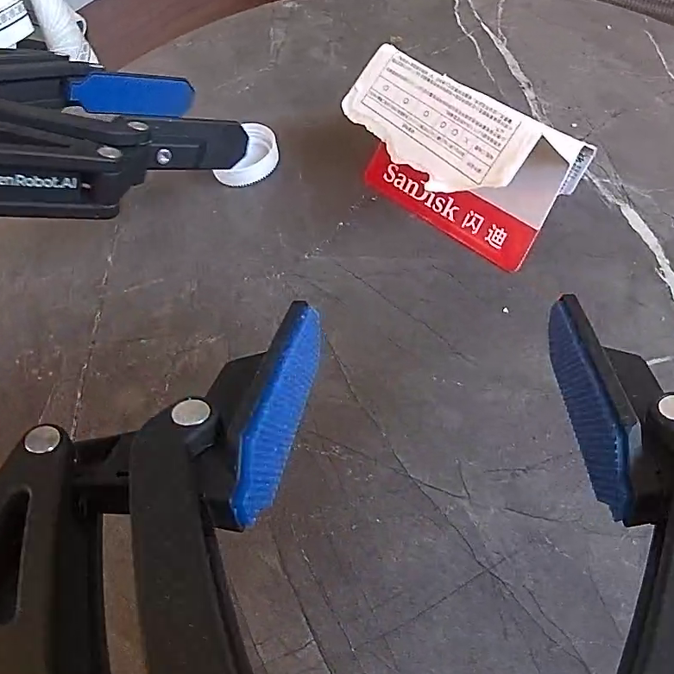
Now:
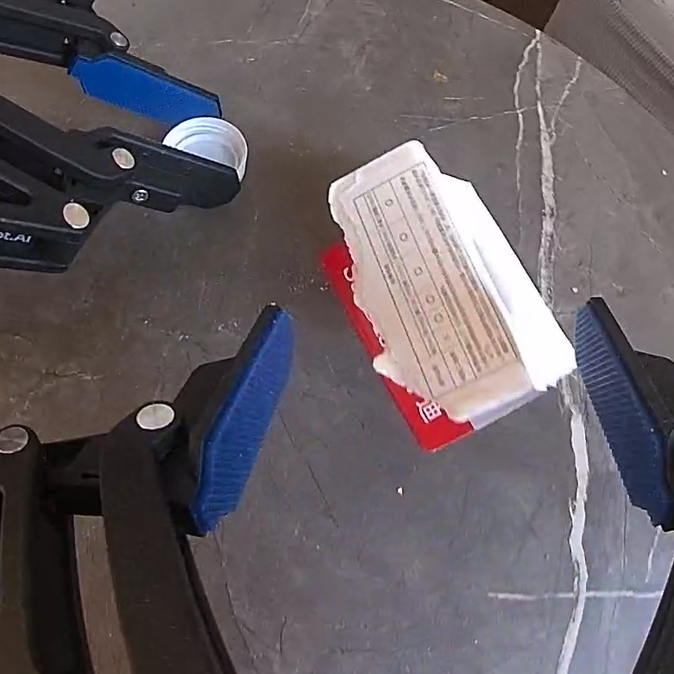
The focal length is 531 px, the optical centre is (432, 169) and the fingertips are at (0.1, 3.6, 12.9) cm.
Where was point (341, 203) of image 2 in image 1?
[354, 109]
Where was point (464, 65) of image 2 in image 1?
[410, 24]
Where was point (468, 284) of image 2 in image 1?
[463, 99]
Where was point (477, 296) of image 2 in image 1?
[474, 104]
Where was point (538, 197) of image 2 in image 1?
[511, 79]
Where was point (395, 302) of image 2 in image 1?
[422, 143]
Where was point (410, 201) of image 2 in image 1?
[400, 78]
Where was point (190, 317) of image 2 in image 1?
[279, 260]
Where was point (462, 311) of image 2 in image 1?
[470, 118]
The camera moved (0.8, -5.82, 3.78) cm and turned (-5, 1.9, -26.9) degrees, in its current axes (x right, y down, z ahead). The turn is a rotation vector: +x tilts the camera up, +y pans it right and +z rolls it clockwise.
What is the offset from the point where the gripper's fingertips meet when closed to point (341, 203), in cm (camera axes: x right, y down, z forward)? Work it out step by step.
Same point in image 1: (354, 109)
Lens distortion: small
With the camera's turn undone = (354, 109) rotated by (5, -1.9, 26.9) degrees = (382, 29)
Disparity in y = 29 - 203 = -174 px
Pixels from centre = 29 - 169 = -140 px
Depth = (focal length · move down - pixels from centre · move ahead) / disparity = (531 · (-5.82) - (-140) · 3.78) / (-174) = (-3090.42 - (-529.2)) / (-174) = -2561.22 / (-174) = 14.7 cm
Right of the camera = (x - centre x) · depth / focal length = (341 - 432) · 14.7 / 531 = -2.5 cm
Down from the camera = (y - centre y) · depth / focal length = (203 - 169) · 14.7 / 531 = 0.9 cm
Offset = (right, down, depth) - fingertips = (-2.5, 0.9, 14.7) - (0.1, 3.6, 12.9) = (-2.6, -2.7, 1.8) cm
Between the fingers? no
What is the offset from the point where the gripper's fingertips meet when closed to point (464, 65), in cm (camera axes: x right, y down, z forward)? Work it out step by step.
Same point in image 1: (410, 24)
Lens distortion: small
With the camera's turn undone = (410, 24) rotated by (5, -1.9, 26.9) degrees = (473, -24)
Disparity in y = -24 - 65 = -89 px
Pixels from centre = -24 - 169 = -193 px
Depth = (focal length · move down - pixels from centre · move ahead) / disparity = (531 · (-5.82) - (-193) · 3.78) / (-89) = (-3090.42 - (-729.54)) / (-89) = -2360.88 / (-89) = 26.5 cm
Right of the camera = (x - centre x) · depth / focal length = (464 - 432) · 26.5 / 531 = 1.6 cm
Down from the camera = (y - centre y) · depth / focal length = (65 - 169) · 26.5 / 531 = -5.2 cm
Offset = (right, down, depth) - fingertips = (1.6, -5.2, 26.5) - (0.1, 3.6, 12.9) = (1.5, -8.8, 13.6) cm
Between the fingers? no
